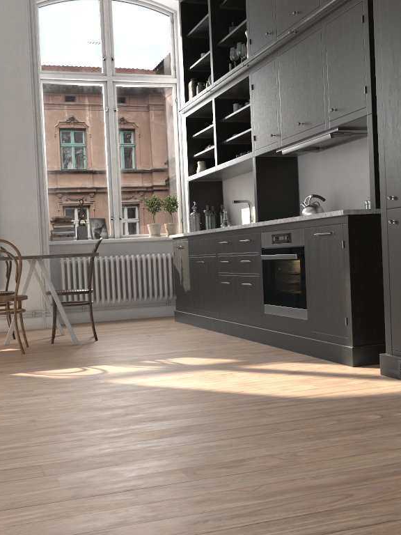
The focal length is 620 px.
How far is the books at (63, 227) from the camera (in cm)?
713.9
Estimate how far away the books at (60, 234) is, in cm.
711.9
